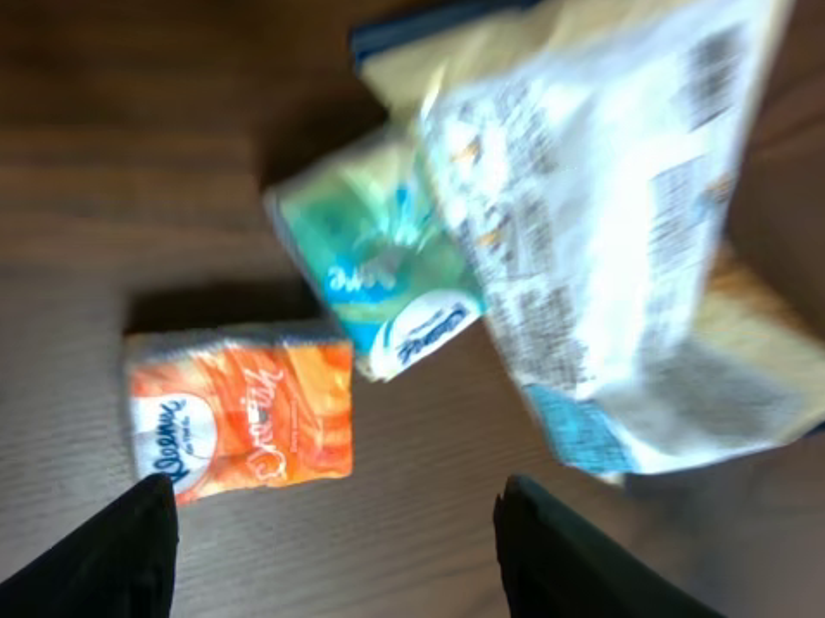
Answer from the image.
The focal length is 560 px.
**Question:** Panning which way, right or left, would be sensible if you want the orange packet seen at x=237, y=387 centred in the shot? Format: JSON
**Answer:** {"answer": "left"}

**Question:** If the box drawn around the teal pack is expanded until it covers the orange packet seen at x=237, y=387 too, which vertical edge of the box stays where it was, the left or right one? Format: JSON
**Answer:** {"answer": "right"}

